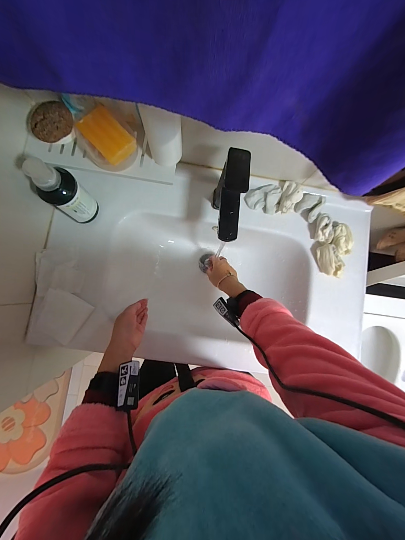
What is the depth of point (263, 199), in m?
0.550
